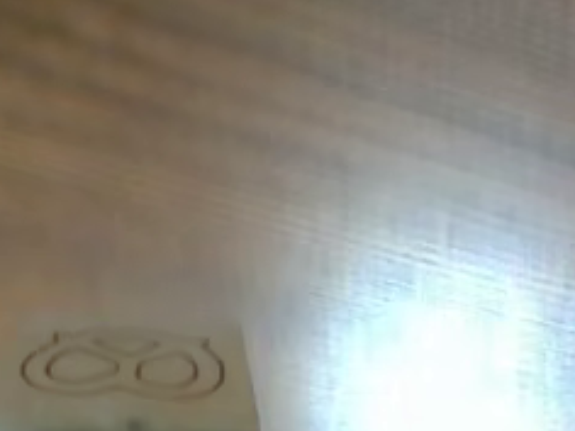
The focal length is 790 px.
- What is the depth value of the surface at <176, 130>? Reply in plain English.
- From where the picture was taken, the surface at <176, 130> is about 20.4 centimetres away.
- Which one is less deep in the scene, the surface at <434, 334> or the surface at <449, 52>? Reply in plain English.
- Of the surface at <434, 334> and the surface at <449, 52>, the shallower in depth is the surface at <449, 52>.
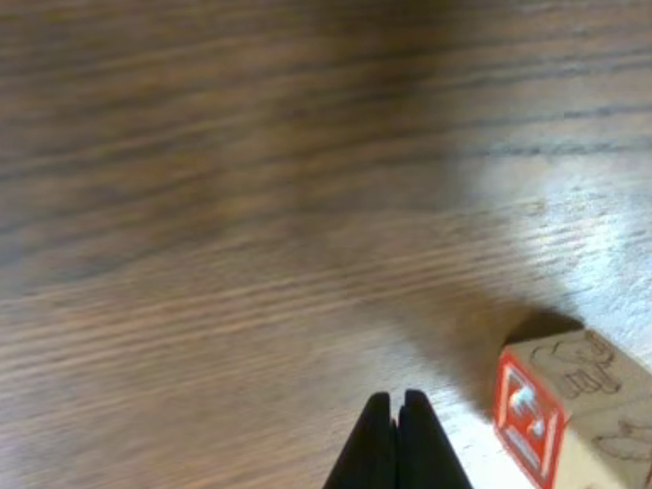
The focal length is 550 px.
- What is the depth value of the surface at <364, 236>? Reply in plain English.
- From where the picture was taken, the surface at <364, 236> is about 12.6 centimetres away.
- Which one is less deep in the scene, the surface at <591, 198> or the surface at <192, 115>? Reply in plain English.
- Of the surface at <591, 198> and the surface at <192, 115>, the shallower in depth is the surface at <192, 115>.
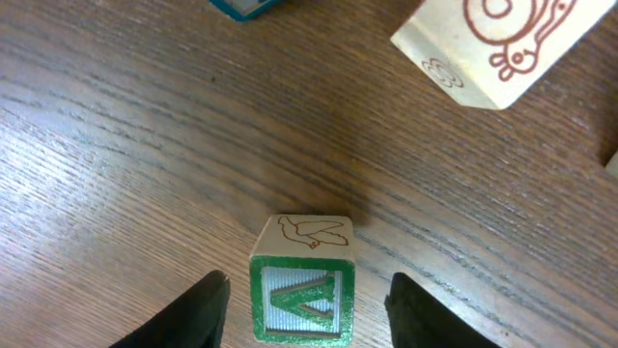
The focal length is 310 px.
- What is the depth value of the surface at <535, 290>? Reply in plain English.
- From where the picture was taken, the surface at <535, 290> is about 11.3 centimetres away.
